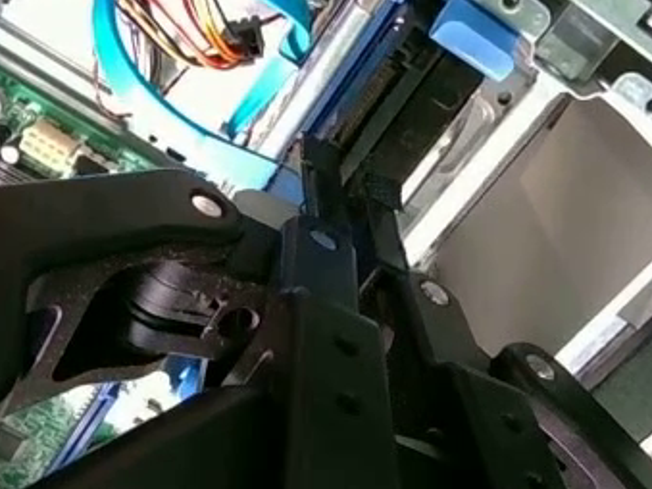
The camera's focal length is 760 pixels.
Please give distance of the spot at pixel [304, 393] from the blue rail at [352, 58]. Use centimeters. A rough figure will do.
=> Around 10 cm, point to point.
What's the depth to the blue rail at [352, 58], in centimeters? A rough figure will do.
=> Estimated at 16 cm.
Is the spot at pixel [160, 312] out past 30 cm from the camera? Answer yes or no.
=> no
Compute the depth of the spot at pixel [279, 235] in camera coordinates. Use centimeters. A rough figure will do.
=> That's 12 cm.
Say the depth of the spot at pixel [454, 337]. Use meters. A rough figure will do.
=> Approximately 0.12 m.
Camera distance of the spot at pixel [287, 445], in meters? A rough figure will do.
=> Close to 0.07 m.
